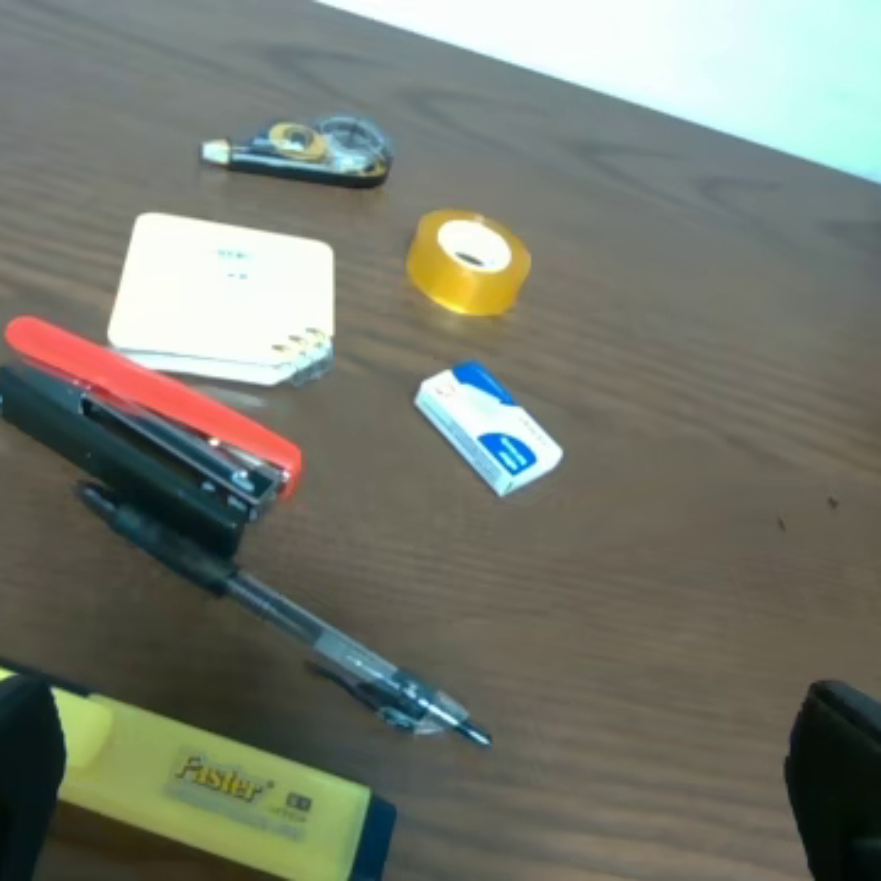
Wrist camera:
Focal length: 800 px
1. Suppose the frame were flipped horizontally; would the tape roll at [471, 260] then be rightward of the stapler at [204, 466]?
no
2. If the picture were rotated 90 degrees to the right, would the stapler sit below or above the tape roll?
above
